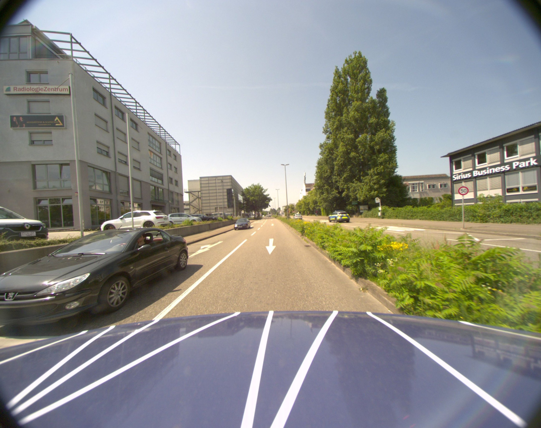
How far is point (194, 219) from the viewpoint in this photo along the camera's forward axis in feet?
74.7

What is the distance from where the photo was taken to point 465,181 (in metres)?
28.7

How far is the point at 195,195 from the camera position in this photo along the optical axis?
68.9 metres

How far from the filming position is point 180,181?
44176 millimetres

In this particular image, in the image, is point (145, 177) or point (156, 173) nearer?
point (145, 177)

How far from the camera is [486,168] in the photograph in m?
25.5

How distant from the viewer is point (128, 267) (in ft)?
11.6

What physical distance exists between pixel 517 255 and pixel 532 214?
10.4 m

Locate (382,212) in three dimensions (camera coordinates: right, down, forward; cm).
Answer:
(1655, -55, 2823)

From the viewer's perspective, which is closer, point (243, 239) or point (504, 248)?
point (504, 248)

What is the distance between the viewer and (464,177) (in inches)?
1128

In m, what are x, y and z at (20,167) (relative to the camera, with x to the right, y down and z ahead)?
(-23.31, -4.52, 17.67)

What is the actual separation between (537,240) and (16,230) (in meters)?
21.0

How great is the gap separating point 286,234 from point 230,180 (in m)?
53.9

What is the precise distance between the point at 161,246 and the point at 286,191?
29.7 meters

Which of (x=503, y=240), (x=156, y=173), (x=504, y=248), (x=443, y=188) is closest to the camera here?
(x=504, y=248)

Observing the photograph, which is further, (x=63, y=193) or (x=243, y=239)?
(x=63, y=193)

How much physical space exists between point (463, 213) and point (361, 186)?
59.8ft

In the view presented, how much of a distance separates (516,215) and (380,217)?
15.8m

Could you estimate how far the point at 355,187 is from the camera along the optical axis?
34.7 m

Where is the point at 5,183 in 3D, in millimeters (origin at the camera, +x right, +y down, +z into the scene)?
(-24568, -3000, 17531)

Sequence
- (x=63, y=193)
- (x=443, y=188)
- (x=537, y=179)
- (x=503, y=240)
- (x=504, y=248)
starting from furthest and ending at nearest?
(x=443, y=188) > (x=537, y=179) > (x=63, y=193) > (x=503, y=240) > (x=504, y=248)

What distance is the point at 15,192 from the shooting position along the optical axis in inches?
694
